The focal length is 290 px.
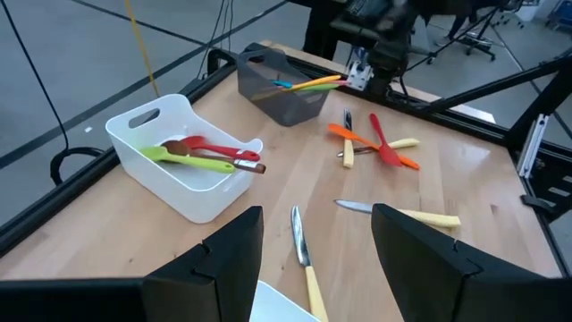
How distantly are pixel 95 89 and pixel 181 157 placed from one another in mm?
1955

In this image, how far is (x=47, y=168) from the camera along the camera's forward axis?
56.51 inches

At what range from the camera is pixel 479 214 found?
1.720 ft

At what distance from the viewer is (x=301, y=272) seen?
0.379 meters

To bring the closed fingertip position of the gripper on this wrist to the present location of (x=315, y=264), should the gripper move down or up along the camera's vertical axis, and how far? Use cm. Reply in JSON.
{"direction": "down", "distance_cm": 11.7}

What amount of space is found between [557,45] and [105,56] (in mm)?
5938

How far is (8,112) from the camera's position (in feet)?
5.404

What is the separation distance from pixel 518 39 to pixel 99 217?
5.677m

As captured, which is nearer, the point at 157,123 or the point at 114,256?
the point at 114,256

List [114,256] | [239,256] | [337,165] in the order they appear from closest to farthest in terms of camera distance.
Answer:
[239,256]
[114,256]
[337,165]

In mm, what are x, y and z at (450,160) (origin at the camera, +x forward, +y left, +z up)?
(632, -358, 7)

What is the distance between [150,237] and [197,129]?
0.196 m

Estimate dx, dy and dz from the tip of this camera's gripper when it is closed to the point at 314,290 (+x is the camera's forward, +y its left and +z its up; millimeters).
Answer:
(248, -22, -138)

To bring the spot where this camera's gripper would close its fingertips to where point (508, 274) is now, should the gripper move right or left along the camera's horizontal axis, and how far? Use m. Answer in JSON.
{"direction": "right", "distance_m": 0.034}

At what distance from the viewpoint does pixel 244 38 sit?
2.770 metres

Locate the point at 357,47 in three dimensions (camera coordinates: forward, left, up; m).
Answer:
(0.984, -0.238, 0.395)

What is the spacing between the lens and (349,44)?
3.471 ft

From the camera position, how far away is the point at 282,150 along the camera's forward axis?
1.813 ft

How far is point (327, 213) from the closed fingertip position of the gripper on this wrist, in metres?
0.360

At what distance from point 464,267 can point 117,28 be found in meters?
3.248

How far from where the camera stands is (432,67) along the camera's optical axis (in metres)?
3.221

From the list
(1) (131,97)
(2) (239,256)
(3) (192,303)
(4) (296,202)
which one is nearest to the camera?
(3) (192,303)

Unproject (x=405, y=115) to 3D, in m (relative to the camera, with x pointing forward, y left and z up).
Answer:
(0.743, -0.302, 0.123)

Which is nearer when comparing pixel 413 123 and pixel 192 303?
pixel 192 303

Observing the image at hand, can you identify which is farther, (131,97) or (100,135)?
(131,97)

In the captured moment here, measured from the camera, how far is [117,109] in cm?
182.7

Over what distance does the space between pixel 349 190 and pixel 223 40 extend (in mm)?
2619
